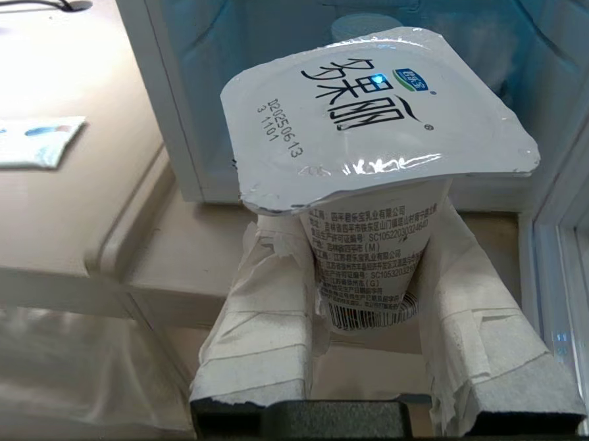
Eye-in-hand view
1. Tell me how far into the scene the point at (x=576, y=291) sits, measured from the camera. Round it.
about 12 inches
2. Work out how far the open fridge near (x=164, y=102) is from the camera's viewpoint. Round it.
about 15 inches
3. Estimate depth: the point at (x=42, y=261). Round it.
about 17 inches
